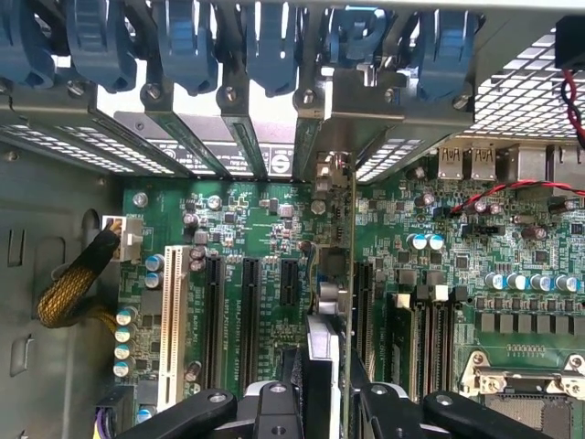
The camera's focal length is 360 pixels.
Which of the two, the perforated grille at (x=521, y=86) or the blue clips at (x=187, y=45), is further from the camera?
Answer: the perforated grille
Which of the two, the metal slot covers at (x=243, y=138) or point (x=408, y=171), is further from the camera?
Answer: point (x=408, y=171)
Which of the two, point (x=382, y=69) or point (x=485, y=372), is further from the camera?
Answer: point (x=485, y=372)
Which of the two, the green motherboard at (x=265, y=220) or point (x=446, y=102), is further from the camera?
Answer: the green motherboard at (x=265, y=220)
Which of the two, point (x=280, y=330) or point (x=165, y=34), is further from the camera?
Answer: point (x=280, y=330)
